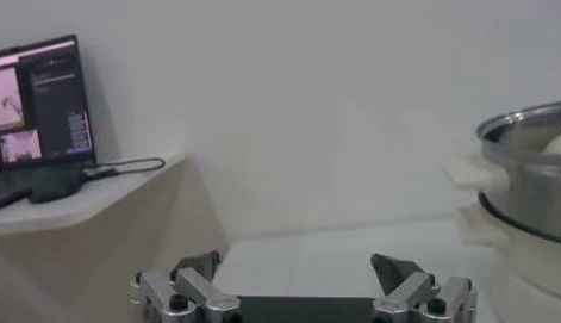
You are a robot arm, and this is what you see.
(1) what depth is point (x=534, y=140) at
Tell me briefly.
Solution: Looks like 470 mm.
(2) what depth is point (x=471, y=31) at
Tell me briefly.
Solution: Looks like 660 mm.
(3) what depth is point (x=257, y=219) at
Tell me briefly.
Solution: Looks like 799 mm.
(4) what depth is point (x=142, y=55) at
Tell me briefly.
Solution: Looks like 766 mm.
